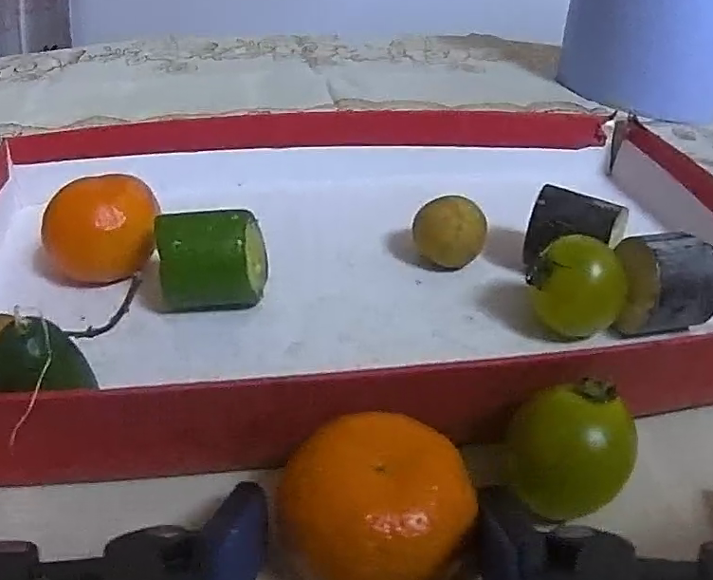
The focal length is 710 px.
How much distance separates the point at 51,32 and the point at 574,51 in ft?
3.53

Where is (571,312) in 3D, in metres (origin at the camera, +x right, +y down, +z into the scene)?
(0.070, 0.007, 0.225)

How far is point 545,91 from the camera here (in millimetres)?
531

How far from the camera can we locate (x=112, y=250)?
23.6cm

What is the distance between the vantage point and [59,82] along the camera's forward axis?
1.588 ft

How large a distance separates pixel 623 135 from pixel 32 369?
313 millimetres

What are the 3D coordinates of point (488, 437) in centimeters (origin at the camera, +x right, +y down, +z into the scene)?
(3.6, 3.9, 18.5)

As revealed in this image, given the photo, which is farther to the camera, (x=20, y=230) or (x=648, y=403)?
(x=20, y=230)

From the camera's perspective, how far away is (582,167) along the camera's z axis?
360 mm

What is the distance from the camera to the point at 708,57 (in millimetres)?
486

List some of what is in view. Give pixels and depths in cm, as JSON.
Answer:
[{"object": "orange", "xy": [376, 523], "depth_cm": 12.7}]

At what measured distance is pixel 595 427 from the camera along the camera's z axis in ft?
0.51

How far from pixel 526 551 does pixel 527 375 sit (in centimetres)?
7.2

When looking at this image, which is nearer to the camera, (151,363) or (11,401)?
(11,401)

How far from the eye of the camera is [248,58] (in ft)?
1.83

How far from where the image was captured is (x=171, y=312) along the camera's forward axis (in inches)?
9.31

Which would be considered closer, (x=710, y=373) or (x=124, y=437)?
(x=124, y=437)

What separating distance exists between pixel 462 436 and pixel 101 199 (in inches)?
5.82
